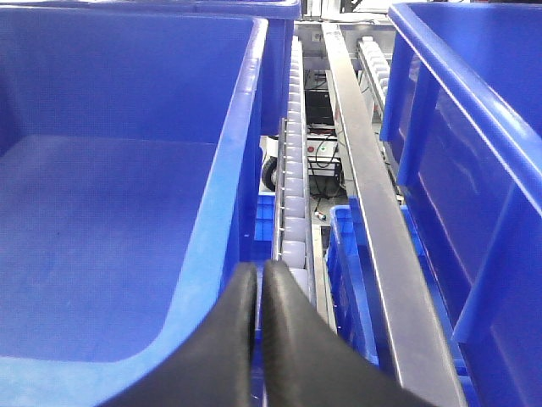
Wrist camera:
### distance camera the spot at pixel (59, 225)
Depth: 16.0 inches.

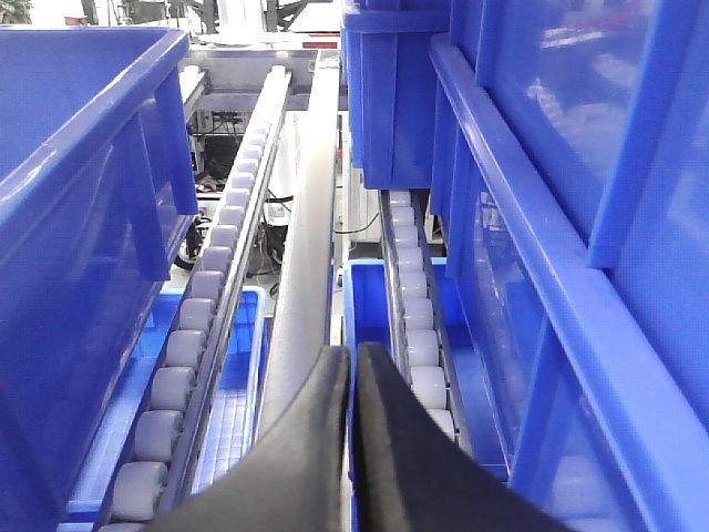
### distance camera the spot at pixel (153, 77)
Depth: 14.7 inches.

